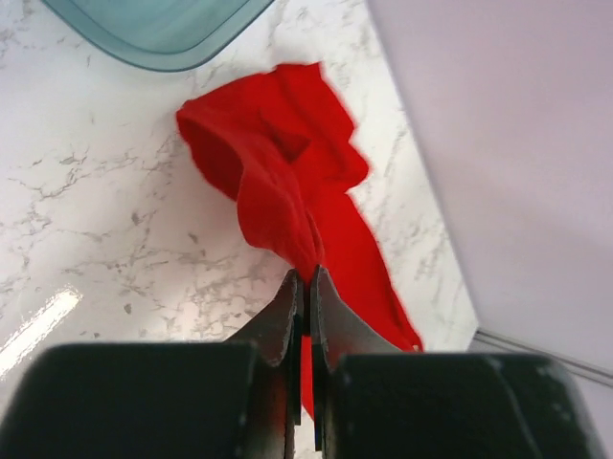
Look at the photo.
Q1. Give me the range from the camera to point (107, 90).
A1. 31.5 cm

Q2. How far apart, point to point, are point (107, 90) and point (141, 30)?
A2. 6.3 cm

Q3. Range to point (141, 30)?
A3. 32.5 cm

Q4. Nearer to camera: point (510, 38), or point (181, 419)?
A4. Point (181, 419)

Q5. Can you tell how far point (108, 285) is from the camera?
A5. 33.8 cm

